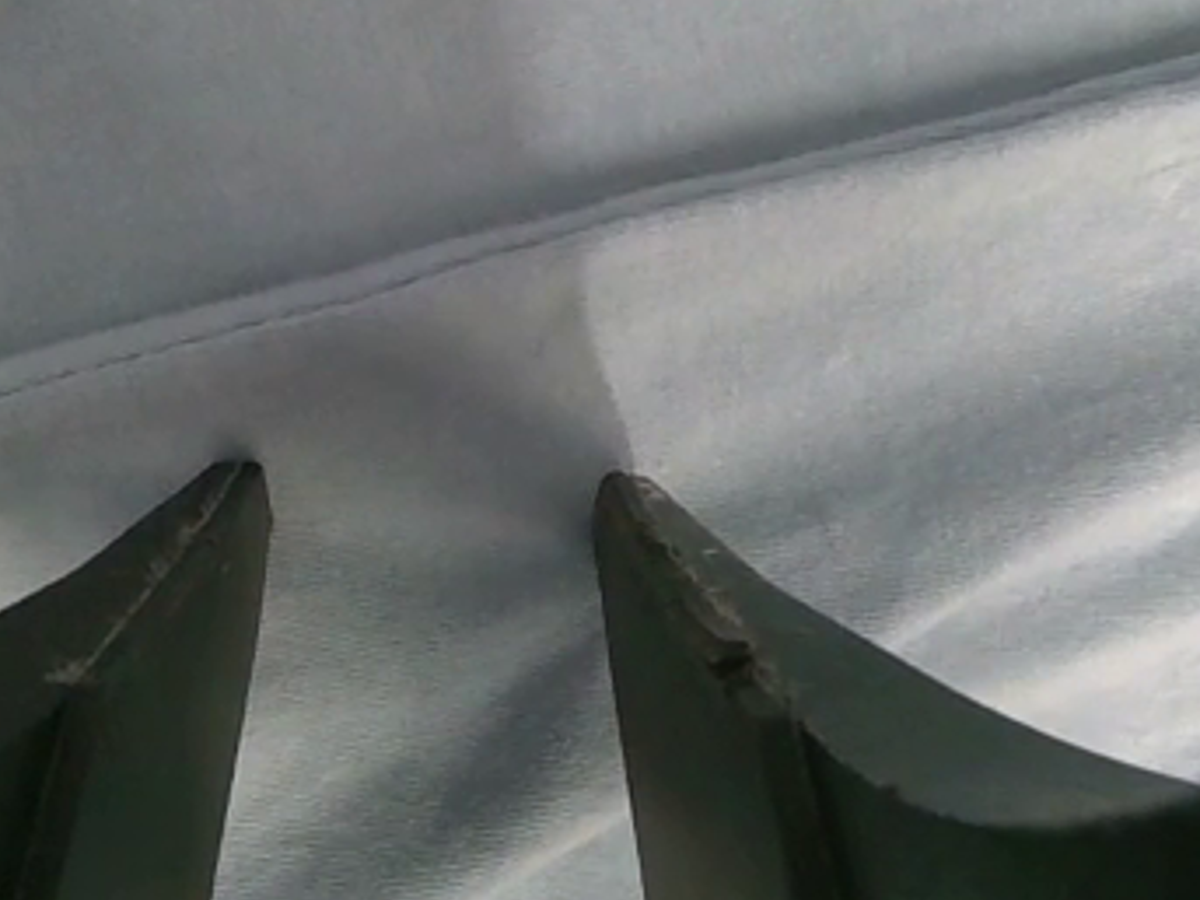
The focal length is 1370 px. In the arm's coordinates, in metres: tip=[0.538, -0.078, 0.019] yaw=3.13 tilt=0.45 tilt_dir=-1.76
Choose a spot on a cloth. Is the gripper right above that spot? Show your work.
Cloth: pixel (848, 8)
Where the gripper would land: (421, 504)
Gap right in the image ≈ 0.040 m
Gap up in the image ≈ 0.053 m
Image right, in the arm's axes = (cos(yaw), sin(yaw)) = (cos(3.13), sin(3.13)) = (-1.000, 0.012)
Image up, in the arm's axes = (-sin(yaw), cos(yaw)) = (-0.012, -1.000)
Move = gap right · image right + gap up · image up = 0.040 · (-1.000, 0.012) + 0.053 · (-0.012, -1.000) = (-0.041, -0.053) m
New position = tip + move = (0.538, -0.078) + (-0.041, -0.053) = (0.497, -0.131) m
Distance to move = √((-0.041)² + (-0.053)²) = 0.067 m
Lined up (within 0.02 m)? 0.067 ≥ 0.02, so no
